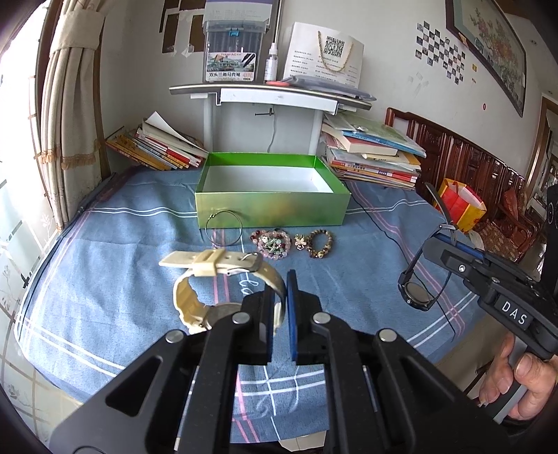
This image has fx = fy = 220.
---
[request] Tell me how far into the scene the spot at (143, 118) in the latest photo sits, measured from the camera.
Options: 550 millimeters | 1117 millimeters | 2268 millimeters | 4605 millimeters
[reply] 550 millimeters
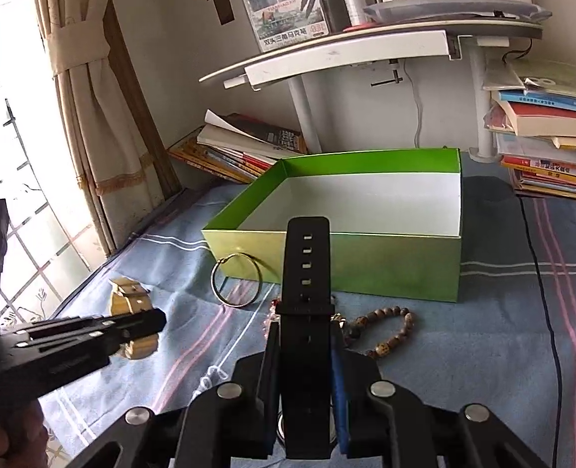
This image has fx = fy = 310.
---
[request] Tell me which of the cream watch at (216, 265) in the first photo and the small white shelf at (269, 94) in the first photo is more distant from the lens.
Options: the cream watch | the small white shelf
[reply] the small white shelf
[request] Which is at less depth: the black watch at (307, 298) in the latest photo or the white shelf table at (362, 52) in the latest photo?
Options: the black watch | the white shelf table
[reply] the black watch
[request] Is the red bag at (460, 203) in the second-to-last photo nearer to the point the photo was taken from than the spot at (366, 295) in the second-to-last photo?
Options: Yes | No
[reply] No
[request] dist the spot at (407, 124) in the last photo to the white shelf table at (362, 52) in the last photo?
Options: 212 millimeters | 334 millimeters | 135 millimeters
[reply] 334 millimeters
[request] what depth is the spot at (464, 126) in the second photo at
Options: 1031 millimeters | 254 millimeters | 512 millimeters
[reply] 512 millimeters
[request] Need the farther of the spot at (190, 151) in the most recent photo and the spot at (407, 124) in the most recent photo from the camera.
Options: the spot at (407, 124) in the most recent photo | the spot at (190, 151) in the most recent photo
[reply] the spot at (190, 151) in the most recent photo
